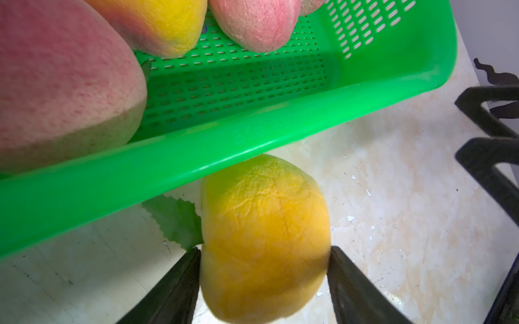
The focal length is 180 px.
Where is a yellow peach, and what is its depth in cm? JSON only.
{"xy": [264, 213], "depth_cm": 7.0}
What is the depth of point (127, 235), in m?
0.122
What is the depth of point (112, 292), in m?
0.115
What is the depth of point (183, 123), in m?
0.140
